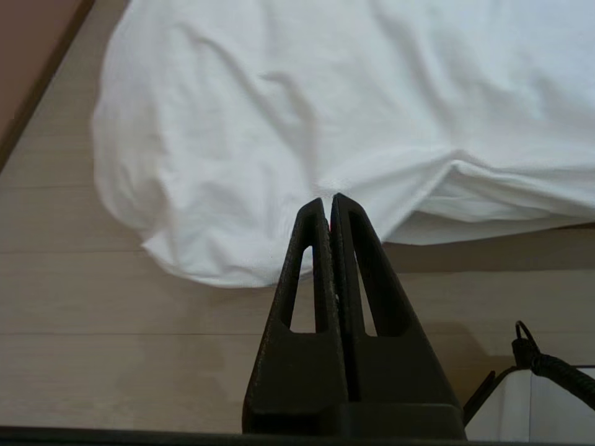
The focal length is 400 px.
Operator: Pixel <36, 147> from pixel <25, 216>, distance? Use centimeters.
Robot: About 25.6 cm
Operator: From where the camera stands, is pixel <218, 383> or pixel <468, 178> closer?
Robot: Pixel <468, 178>
Operator: Pixel <25, 216> — depth? Use centimeters.
Robot: About 103.1 cm
Operator: Depth ordering question: pixel <36, 147> in front of pixel <432, 99> relative to the camera?
Robot: No
Operator: I'd like the distance from the camera to pixel <398, 138>. Use centimeters.
Robot: About 37.5 cm
Operator: For this image, determine the depth of pixel <224, 34>. Use centimeters.
Robot: About 37.6 cm
Operator: Distance, pixel <218, 383> to pixel <468, 178>? Use centimeters.
Robot: About 61.7 cm
